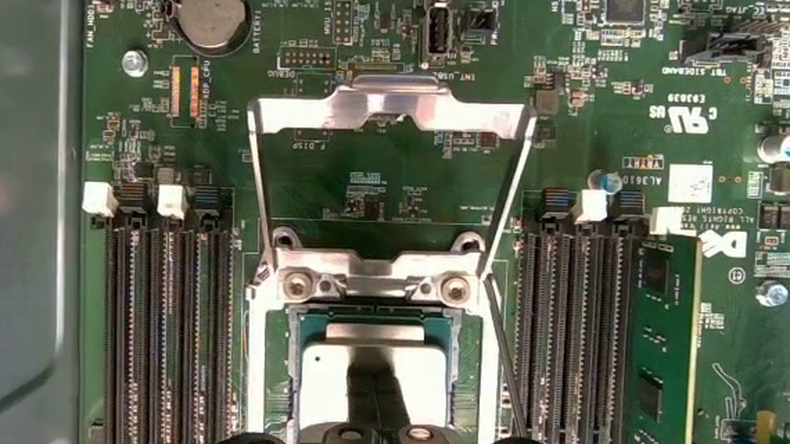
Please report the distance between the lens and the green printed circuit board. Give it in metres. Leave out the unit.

0.167

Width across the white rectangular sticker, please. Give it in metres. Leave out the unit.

0.014

